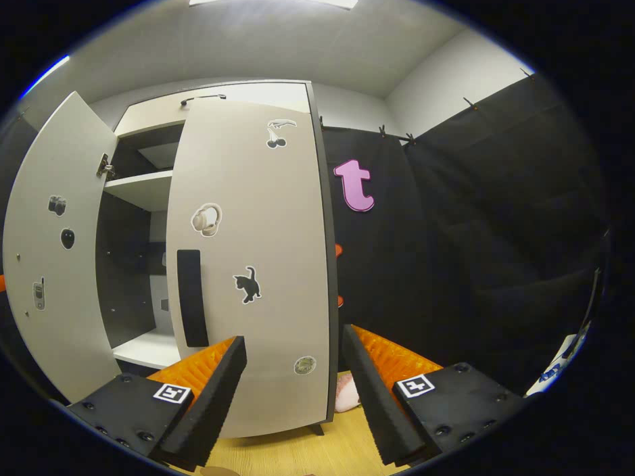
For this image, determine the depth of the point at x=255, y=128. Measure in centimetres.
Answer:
39.9 centimetres
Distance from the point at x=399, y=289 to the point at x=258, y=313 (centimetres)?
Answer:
96.4 centimetres
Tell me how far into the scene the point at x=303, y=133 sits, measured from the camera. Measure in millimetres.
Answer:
437 millimetres
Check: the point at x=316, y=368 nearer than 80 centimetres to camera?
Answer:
yep
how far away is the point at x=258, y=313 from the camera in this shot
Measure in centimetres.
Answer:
34.7 centimetres
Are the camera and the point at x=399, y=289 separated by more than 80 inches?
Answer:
nope
